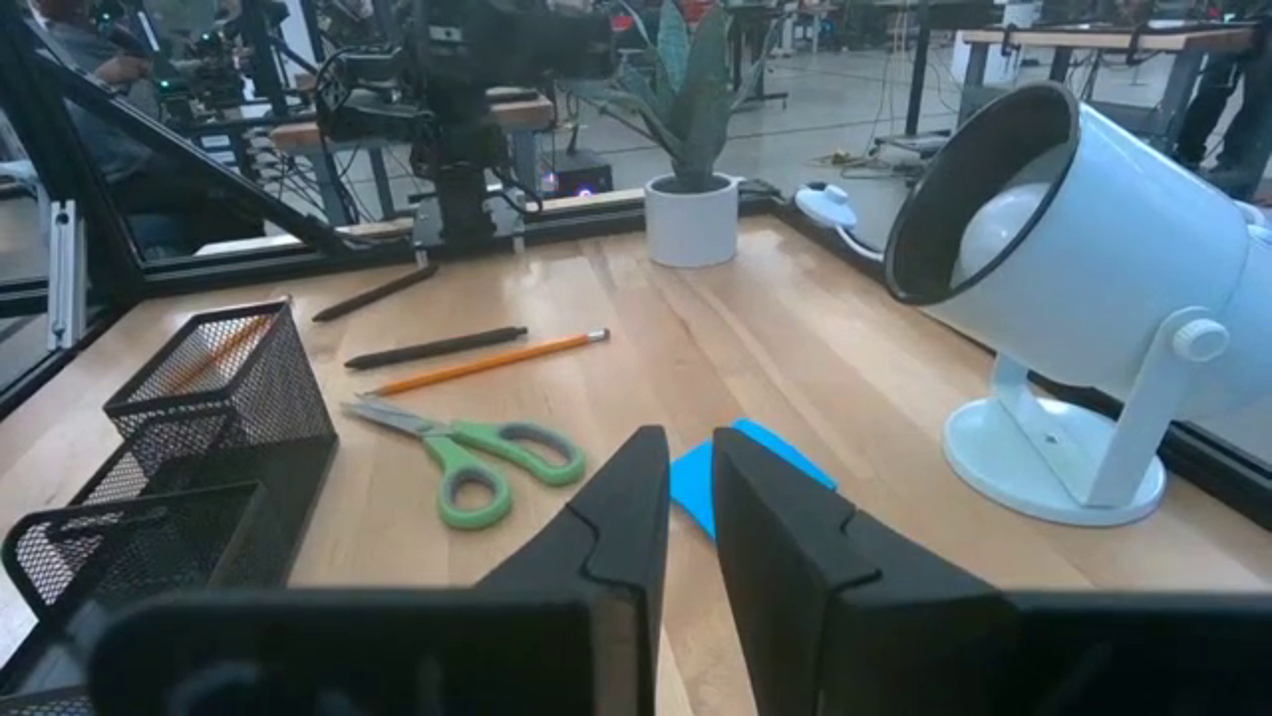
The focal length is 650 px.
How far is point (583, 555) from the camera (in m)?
0.064
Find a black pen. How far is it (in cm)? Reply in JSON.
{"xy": [458, 345], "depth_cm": 52.4}
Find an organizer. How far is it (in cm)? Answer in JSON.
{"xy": [183, 518], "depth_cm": 27.1}
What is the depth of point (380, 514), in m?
0.356
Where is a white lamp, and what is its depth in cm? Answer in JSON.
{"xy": [1070, 249], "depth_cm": 24.5}
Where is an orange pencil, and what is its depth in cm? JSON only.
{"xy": [563, 345], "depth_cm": 51.3}
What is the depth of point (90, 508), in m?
0.241
